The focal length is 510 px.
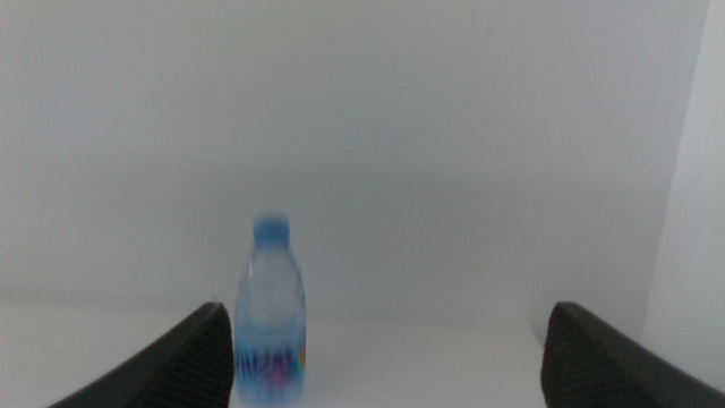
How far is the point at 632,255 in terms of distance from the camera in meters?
0.636

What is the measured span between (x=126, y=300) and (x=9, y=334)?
0.133 m

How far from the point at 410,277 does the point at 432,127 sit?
0.621ft

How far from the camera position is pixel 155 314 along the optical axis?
25.45 inches

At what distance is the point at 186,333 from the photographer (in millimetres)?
99

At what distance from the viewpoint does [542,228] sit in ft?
2.071

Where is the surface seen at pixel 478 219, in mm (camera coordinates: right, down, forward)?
(143, 20, 630)

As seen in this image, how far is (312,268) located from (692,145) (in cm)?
46.1

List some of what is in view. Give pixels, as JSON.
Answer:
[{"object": "water bottle", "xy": [270, 320]}]

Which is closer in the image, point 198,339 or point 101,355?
point 198,339

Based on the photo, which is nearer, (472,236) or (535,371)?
(535,371)

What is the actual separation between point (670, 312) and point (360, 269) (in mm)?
363

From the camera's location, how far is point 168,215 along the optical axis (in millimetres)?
637

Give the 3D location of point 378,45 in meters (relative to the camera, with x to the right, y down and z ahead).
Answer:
(0.018, -0.177, 0.577)

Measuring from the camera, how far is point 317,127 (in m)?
0.607

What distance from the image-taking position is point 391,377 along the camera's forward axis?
1.741 feet

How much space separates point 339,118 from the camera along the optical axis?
1.980 ft

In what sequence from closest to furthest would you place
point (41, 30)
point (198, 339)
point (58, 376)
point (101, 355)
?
point (198, 339)
point (58, 376)
point (101, 355)
point (41, 30)
